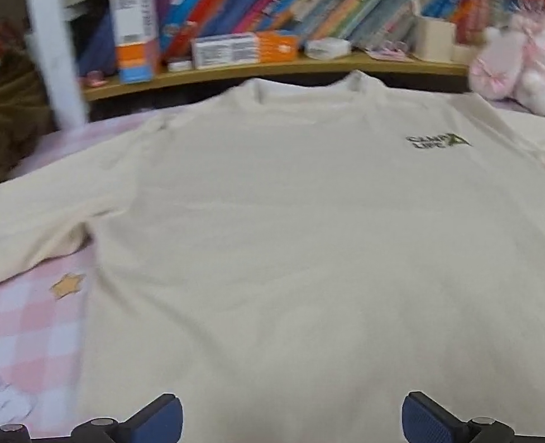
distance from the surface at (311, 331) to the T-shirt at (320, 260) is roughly 0.062 metres
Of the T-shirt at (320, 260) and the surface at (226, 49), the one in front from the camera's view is the T-shirt at (320, 260).
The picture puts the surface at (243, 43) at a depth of 0.554 metres.
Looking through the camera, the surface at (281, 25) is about 0.605 metres away.
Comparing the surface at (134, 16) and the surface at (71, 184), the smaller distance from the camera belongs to the surface at (71, 184).
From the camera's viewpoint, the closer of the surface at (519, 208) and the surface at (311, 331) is the surface at (311, 331).
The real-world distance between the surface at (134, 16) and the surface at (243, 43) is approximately 0.155 metres.
